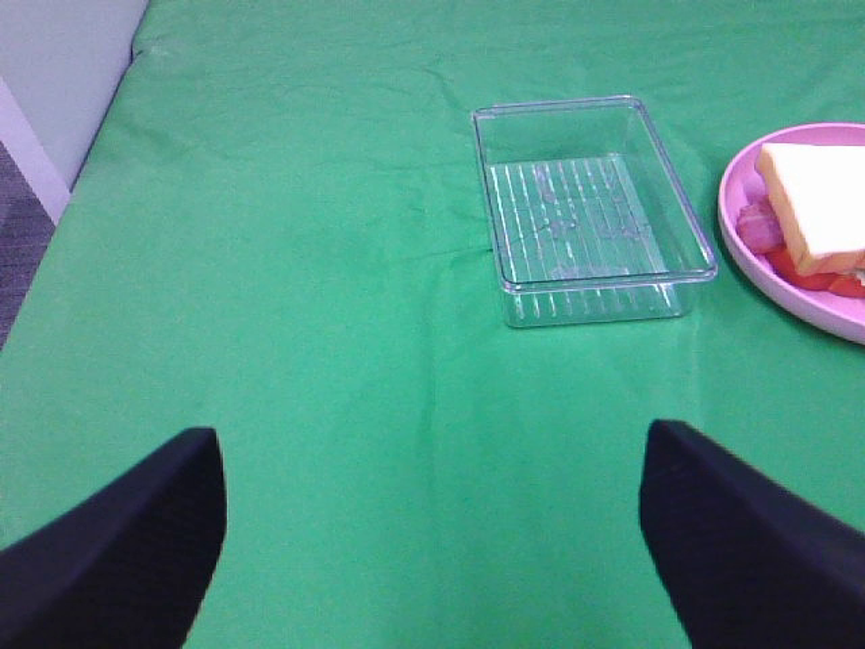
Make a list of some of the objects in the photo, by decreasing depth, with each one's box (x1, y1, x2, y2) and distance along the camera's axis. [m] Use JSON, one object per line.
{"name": "pink plate", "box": [719, 123, 865, 345], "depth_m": 0.508}
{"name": "red food piece", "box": [735, 197, 784, 254], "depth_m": 0.471}
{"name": "red food piece", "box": [765, 246, 842, 291], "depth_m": 0.459}
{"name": "bread slice", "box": [756, 143, 865, 276], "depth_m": 0.444}
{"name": "red food piece", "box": [829, 274, 865, 299], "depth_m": 0.441}

